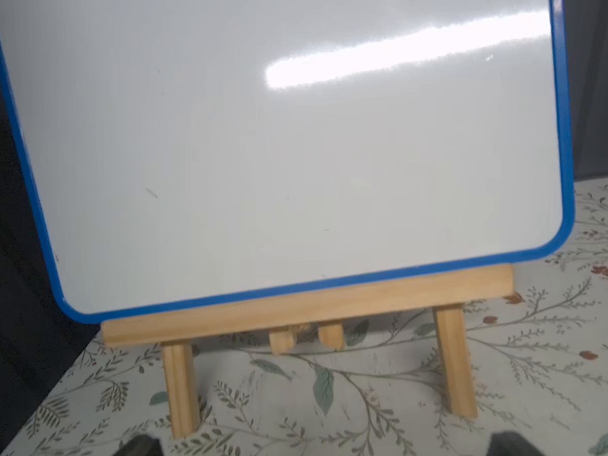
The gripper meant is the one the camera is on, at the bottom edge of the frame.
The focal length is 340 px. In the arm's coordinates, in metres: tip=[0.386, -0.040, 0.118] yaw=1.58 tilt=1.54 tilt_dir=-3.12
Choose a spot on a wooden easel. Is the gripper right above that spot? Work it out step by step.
Wooden easel: pixel (309, 311)
Where the gripper would land: below the picture
Error right in the picture ≈ -0.011 m
Error up in the picture ≈ 0.088 m
Picture right, in the arm's axes = (cos(yaw), sin(yaw)) = (cos(1.58), sin(1.58)) = (-0.009, 1.000)
Picture up, in the arm's axes = (-sin(yaw), cos(yaw)) = (-1.000, -0.009)
Move = error right × picture right + error up × picture up = -0.011 × (-0.009, 1.000) + 0.088 × (-1.000, -0.009) = (-0.088, -0.012) m
New position = tip + move = (0.386, -0.040) + (-0.088, -0.012) = (0.298, -0.052) m
Distance to move = √((-0.088)² + (-0.012)²) = 0.089 m
Lined up (within 0.02 m)? 0.089 ≥ 0.02, so no
